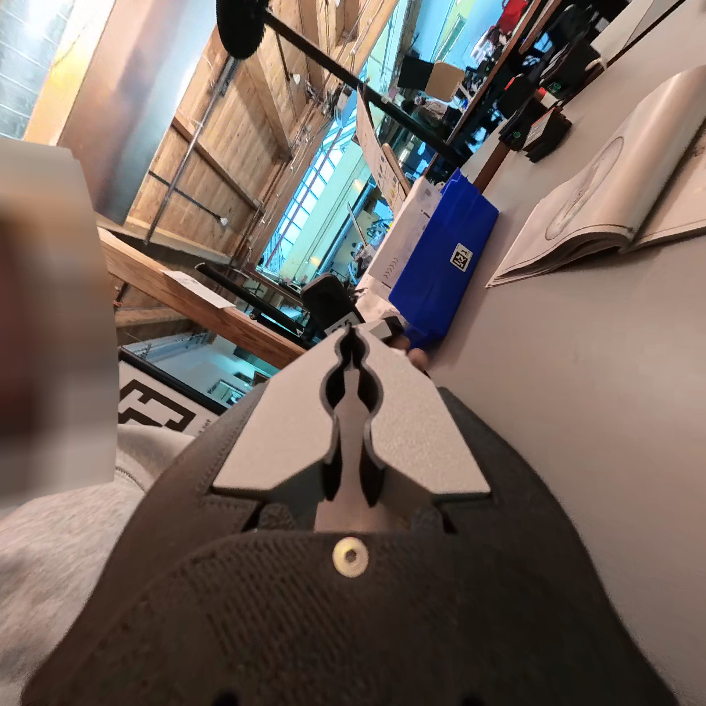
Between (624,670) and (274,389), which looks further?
(274,389)

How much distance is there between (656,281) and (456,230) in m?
0.324

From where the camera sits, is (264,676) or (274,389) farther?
(274,389)

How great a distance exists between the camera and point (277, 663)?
0.039 m

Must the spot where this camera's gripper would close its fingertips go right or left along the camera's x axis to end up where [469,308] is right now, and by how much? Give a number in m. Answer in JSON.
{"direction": "right", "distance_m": 0.159}

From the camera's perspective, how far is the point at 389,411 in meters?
0.084

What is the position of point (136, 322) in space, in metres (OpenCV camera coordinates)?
(-2.992, -0.420, 4.102)

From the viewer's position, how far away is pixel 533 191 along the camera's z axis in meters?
0.424

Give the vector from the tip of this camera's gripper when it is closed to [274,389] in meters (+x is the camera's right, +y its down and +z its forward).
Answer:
(-0.024, 0.026, -0.060)

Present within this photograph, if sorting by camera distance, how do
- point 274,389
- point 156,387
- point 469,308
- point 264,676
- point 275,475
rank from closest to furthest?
1. point 264,676
2. point 275,475
3. point 274,389
4. point 469,308
5. point 156,387

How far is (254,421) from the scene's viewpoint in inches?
3.18

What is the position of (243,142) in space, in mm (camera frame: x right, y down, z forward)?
(-1712, -3279, 4621)

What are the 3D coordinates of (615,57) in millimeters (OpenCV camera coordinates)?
(376, -423, 424)

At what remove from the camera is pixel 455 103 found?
273.9cm

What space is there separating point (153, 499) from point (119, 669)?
0.092 ft

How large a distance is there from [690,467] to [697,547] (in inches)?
1.17

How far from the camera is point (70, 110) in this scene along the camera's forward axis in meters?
1.831

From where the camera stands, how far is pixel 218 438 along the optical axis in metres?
0.076

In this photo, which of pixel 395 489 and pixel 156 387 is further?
pixel 156 387

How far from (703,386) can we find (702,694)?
4.28 inches

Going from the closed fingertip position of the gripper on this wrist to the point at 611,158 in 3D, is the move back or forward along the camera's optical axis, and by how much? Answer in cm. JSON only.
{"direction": "forward", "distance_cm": 8.1}

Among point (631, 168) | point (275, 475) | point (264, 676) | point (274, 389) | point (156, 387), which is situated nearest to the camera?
point (264, 676)

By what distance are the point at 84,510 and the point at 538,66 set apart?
3443 mm

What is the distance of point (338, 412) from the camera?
75.2 centimetres

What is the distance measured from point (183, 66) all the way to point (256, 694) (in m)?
2.794

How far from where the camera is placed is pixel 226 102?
380.9cm

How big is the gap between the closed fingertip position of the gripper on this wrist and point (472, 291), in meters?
0.333
